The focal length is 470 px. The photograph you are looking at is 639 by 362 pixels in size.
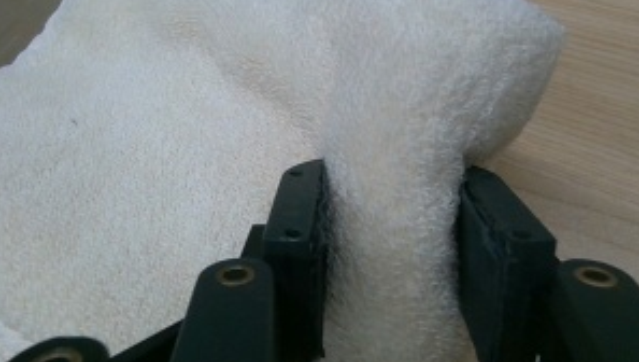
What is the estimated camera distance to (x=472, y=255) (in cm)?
8.0

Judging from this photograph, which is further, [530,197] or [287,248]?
[530,197]

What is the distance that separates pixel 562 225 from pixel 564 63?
0.060 meters

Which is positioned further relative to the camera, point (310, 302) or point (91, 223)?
point (91, 223)

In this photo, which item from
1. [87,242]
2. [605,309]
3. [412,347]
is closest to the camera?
[605,309]

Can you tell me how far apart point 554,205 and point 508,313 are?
7.8cm

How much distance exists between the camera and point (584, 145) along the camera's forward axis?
0.465ft

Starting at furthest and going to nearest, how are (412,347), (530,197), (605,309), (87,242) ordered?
(530,197) > (87,242) > (412,347) > (605,309)

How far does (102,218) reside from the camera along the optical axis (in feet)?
0.391

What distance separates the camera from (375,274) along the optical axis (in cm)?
8.7

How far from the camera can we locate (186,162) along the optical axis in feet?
0.412

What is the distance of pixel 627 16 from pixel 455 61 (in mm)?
116

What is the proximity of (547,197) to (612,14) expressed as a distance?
78 millimetres

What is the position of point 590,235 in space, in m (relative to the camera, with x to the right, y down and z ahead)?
(0.077, 0.016, 0.129)

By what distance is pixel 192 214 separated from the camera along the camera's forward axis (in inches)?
4.48

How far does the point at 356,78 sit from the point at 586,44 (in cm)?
10.7

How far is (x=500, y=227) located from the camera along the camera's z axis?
7.2 cm

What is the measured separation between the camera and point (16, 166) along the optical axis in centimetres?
13.6

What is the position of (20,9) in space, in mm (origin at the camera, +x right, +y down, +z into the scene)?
(-141, -81, 225)

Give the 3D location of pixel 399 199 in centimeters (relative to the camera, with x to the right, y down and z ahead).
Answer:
(1.5, 0.3, 8.7)

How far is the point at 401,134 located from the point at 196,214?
0.053 meters

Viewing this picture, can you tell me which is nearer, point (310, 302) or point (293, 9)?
point (310, 302)

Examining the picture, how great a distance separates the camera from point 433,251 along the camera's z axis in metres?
0.085
